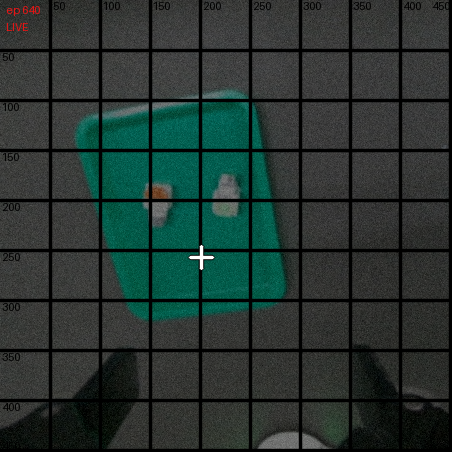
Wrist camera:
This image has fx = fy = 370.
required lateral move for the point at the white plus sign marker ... left
